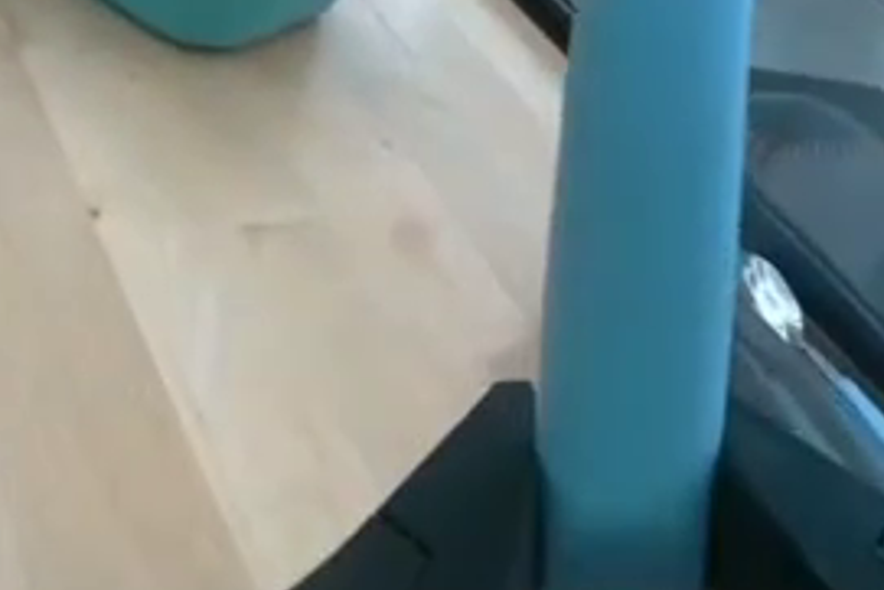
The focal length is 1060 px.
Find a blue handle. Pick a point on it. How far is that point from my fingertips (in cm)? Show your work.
Where the fingertips would meet: pixel (599, 418), depth ~ 10.9 cm
Blue handle: pixel (650, 40), depth ~ 8.5 cm
Ahead = object depth - fingertip depth = 8.5 - 10.9 = -2.4 cm
Right of the fingertips ~ 0.2 cm
Down from the fingertips ~ -3.4 cm
Straight-line distance = sqrt(ahead**2 + right**2 + down**2) = sqrt((-2.4)**2 + 0.2**2 + (-3.4)**2) = 4.2 cm
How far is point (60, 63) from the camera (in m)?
0.374
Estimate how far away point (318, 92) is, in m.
0.438
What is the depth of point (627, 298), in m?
0.083
